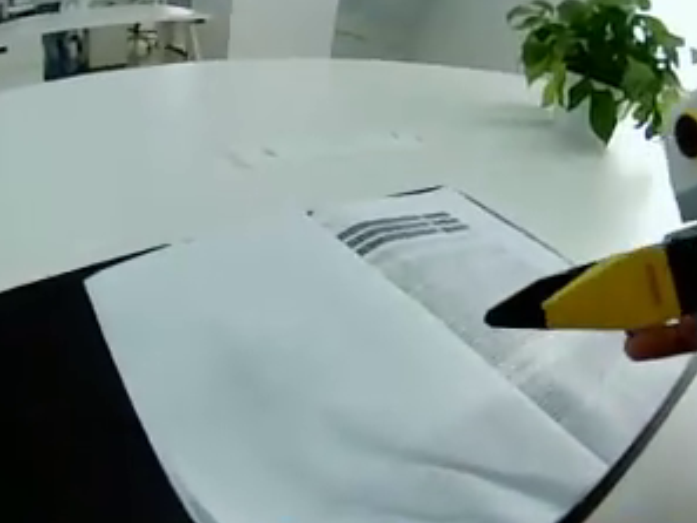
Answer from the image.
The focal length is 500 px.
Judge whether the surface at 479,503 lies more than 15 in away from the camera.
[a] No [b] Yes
[a] No
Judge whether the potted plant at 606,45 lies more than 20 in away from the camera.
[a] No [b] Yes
[b] Yes
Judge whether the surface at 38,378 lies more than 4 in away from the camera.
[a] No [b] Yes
[b] Yes
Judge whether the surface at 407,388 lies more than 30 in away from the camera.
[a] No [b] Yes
[a] No
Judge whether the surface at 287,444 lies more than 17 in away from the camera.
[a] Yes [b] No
[b] No
